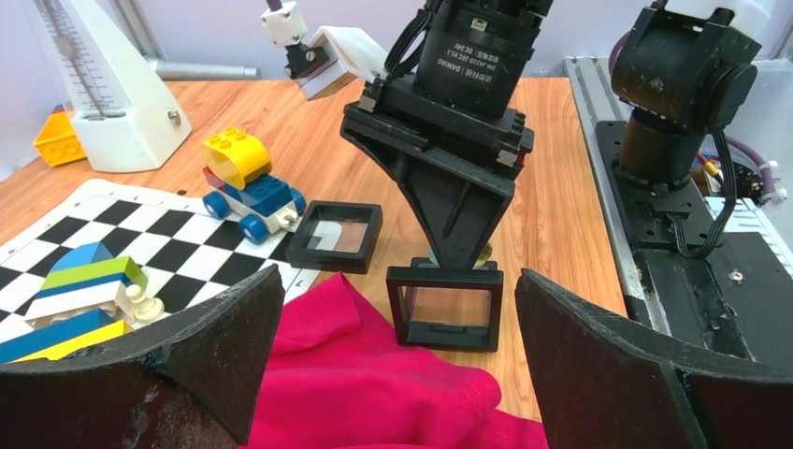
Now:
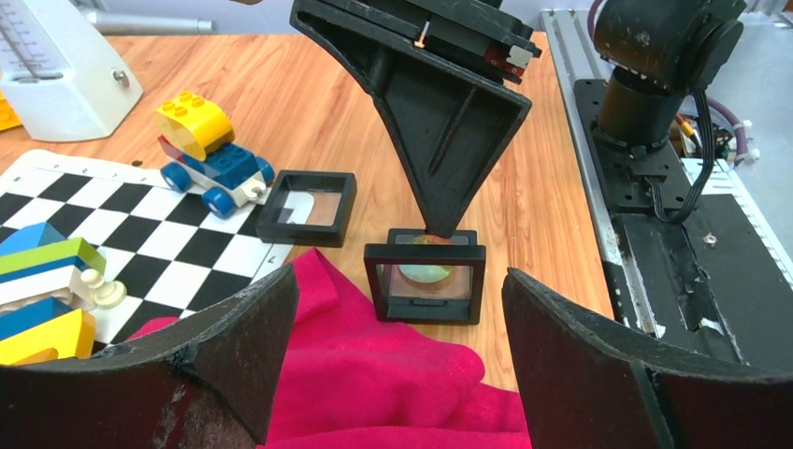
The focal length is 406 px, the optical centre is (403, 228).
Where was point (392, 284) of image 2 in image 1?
[413, 309]
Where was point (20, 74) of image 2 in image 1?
[90, 113]
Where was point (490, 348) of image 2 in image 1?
[508, 375]
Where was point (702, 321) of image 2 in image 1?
hidden
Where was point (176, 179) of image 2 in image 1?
[216, 206]
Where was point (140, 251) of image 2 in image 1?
[179, 271]
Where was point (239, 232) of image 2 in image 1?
[271, 257]
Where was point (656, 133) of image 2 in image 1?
[678, 171]
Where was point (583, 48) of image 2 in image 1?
[605, 91]
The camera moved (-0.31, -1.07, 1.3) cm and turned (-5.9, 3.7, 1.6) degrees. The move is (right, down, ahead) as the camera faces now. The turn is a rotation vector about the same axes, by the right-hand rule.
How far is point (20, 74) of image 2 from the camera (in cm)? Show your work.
Same point in image 1: (90, 113)
Lens distortion: small
Corrected for the turn = (90, 113) rotated by (5.9, -3.7, -1.6) degrees = (29, 68)
Disparity in x = 29 - 20 = 9 px, too small to triangulate
Estimated depth ≈ 40.9 cm
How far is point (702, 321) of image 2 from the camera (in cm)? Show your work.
Same point in image 1: hidden, so can't triangulate
Estimated depth ≈ 26.4 cm
